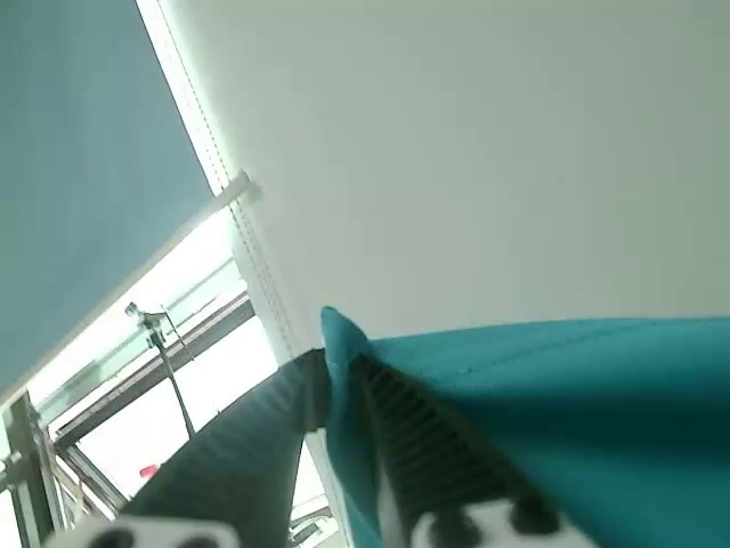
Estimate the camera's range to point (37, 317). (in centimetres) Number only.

107

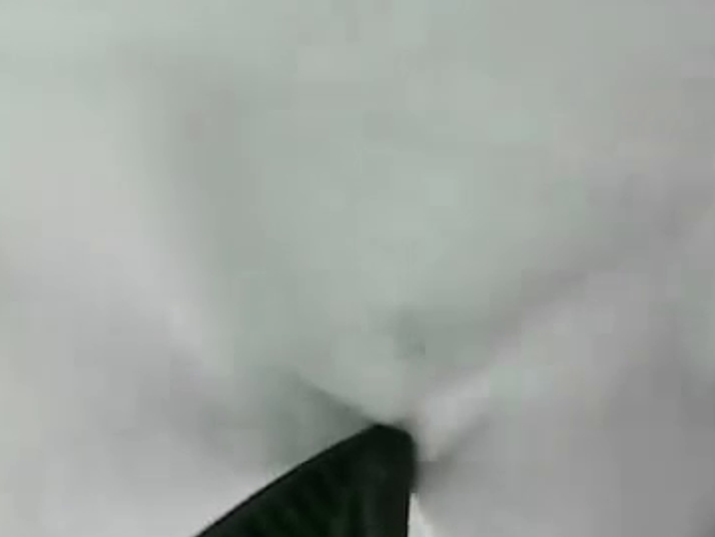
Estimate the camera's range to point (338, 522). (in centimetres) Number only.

14

